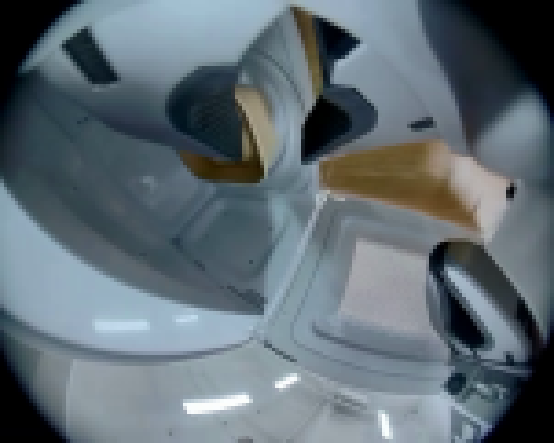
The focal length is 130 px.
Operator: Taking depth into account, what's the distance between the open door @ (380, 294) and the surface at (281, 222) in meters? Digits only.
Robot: 0.171
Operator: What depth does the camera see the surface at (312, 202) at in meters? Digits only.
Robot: 0.201
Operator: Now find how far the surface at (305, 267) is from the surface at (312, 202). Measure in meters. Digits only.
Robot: 0.104
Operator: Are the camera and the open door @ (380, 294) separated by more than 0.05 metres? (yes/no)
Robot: Yes.
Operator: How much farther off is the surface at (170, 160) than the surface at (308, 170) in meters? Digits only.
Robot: 0.058
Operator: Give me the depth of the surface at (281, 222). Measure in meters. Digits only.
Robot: 0.211
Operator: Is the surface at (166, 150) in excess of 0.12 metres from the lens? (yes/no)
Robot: Yes.
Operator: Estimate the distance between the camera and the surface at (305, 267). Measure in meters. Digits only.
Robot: 0.155
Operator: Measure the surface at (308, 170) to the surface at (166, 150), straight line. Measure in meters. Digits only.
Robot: 0.281
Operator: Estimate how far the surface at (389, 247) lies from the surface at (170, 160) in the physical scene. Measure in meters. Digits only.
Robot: 0.423
